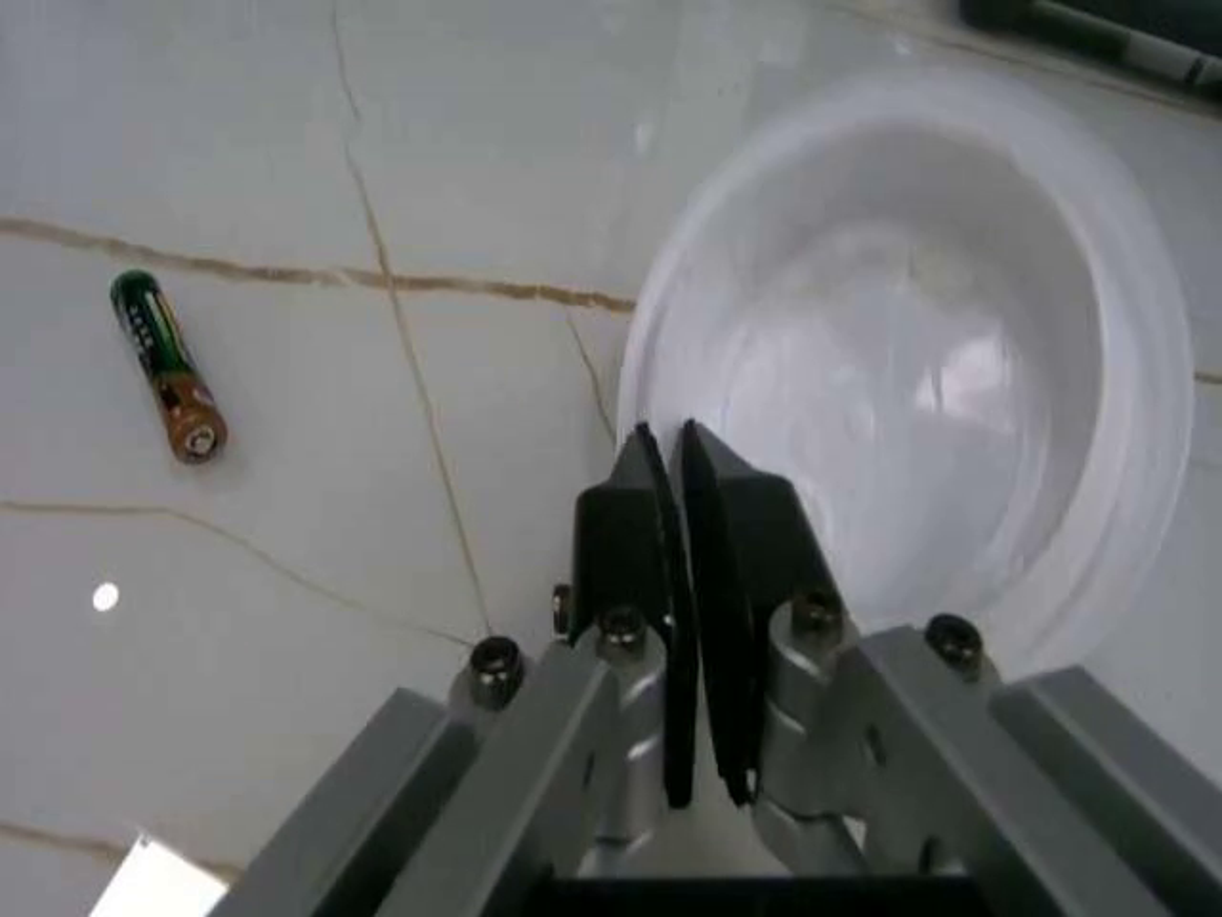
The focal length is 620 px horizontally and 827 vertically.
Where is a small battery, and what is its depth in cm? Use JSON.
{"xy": [168, 365], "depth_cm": 12.9}
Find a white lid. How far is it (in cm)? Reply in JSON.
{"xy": [953, 363], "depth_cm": 14.0}
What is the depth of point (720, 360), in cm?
14.7
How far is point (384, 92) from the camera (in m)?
0.219
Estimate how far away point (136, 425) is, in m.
0.132
